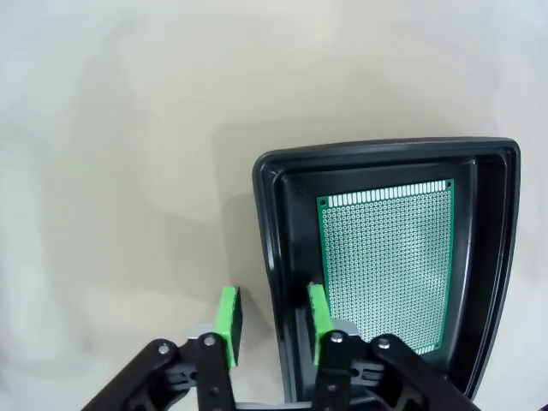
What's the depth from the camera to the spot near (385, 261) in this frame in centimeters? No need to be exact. 16
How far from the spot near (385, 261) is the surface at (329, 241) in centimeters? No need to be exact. 4
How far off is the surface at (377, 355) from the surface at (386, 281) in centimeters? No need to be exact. 8
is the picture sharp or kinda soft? it's a bit soft and grainy, but you can still make things out fine.
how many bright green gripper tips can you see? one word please two
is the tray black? yes, the tray is black.
